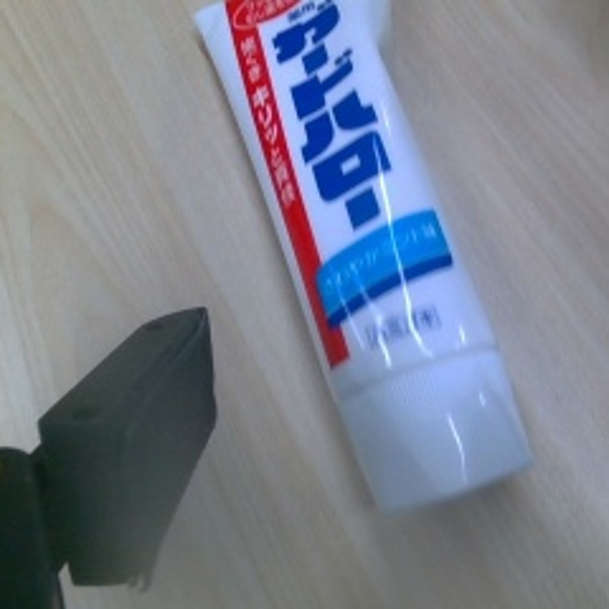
- Does the white toothpaste tube fall inside the left half of the frame?
- no
- Suppose the arm on whichever side of the frame is closer handles the white toothpaste tube. Is that the left-side arm?
- no
